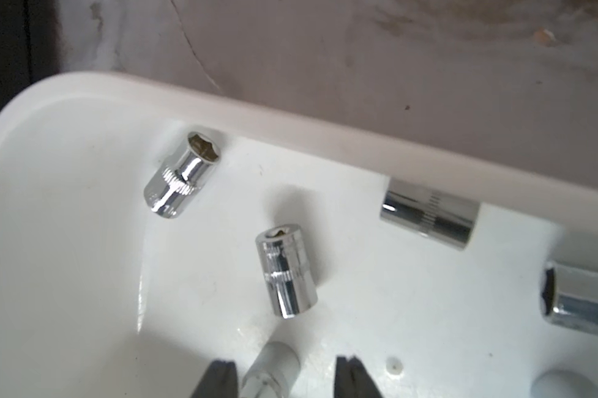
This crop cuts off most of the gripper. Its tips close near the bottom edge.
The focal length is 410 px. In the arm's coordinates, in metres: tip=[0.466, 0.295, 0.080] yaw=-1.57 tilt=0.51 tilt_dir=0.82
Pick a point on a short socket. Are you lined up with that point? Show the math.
Short socket: at (183, 172)
Where the gripper would land: (348, 282)
Error right in the picture ≈ -0.057 m
Error up in the picture ≈ 0.035 m
Picture right, in the arm's axes = (cos(yaw), sin(yaw)) = (cos(-1.57), sin(-1.57)) = (0.001, -1.000)
Picture up, in the arm's axes = (-sin(yaw), cos(yaw)) = (1.000, 0.001)
Move = error right · picture right + error up · picture up = -0.057 · (0.001, -1.000) + 0.035 · (1.000, 0.001) = (0.035, 0.057) m
Target = tip + move = (0.466, 0.295) + (0.035, 0.057) = (0.501, 0.352) m
Length of the move = √(0.035² + 0.057²) = 0.067 m
Lined up (within 0.02 m)? 0.067 ≥ 0.02, so no
